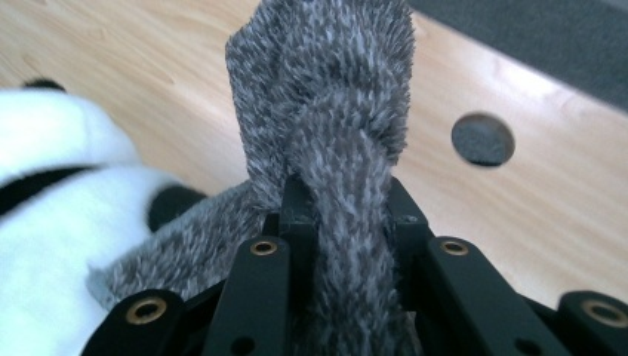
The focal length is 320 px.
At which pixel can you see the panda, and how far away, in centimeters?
(58, 215), 14.0 centimeters

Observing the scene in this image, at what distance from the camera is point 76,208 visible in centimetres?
14.3

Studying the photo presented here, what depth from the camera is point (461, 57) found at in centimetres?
28.5

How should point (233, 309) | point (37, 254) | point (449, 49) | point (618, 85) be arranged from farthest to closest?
point (618, 85), point (449, 49), point (37, 254), point (233, 309)

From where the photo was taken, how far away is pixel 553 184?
243mm

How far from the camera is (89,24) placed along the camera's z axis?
31.2cm

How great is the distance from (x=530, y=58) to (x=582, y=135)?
101.2 centimetres

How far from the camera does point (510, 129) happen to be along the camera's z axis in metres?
0.261

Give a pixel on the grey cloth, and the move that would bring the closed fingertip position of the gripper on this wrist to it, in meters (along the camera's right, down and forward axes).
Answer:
(333, 149), offset (-0.003, -0.014, -0.028)

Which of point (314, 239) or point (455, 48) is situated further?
point (455, 48)

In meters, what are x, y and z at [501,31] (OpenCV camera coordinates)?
(0.645, -0.499, 1.095)

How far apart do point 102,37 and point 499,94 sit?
0.367 metres

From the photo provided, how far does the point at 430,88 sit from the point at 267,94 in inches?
7.99

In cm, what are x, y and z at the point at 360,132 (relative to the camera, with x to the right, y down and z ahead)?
(1.3, -1.2, 8.8)

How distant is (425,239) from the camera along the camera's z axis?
0.249 feet

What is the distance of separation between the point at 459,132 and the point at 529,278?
0.387ft

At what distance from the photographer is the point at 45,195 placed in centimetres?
14.6

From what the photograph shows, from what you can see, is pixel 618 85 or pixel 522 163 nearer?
pixel 522 163

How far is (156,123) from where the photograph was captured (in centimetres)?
27.3
